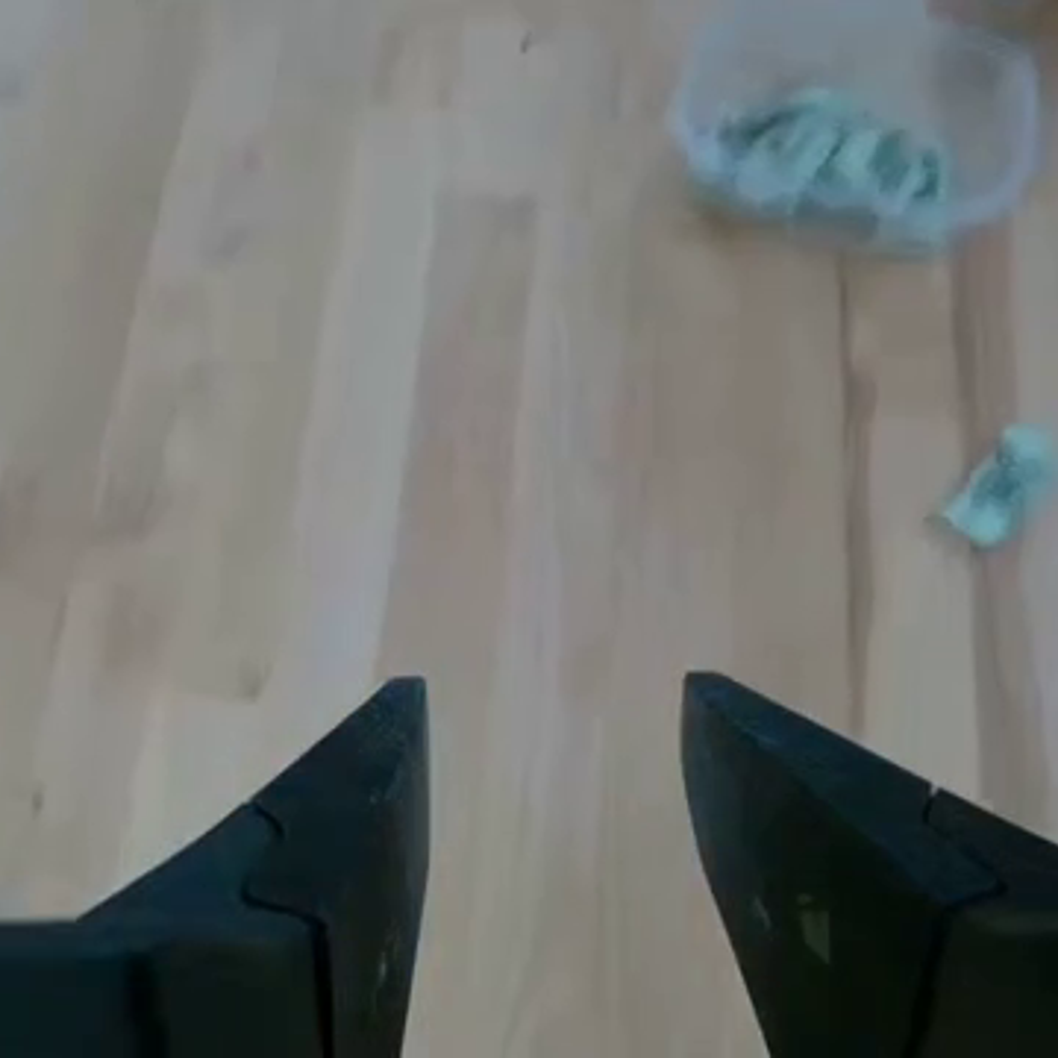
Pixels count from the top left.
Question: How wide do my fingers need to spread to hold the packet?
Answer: Somewhere near 2.7 centimetres.

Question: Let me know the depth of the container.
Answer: It's roughly 41.9 centimetres from the lens.

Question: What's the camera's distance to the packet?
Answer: 37.8 centimetres or so.

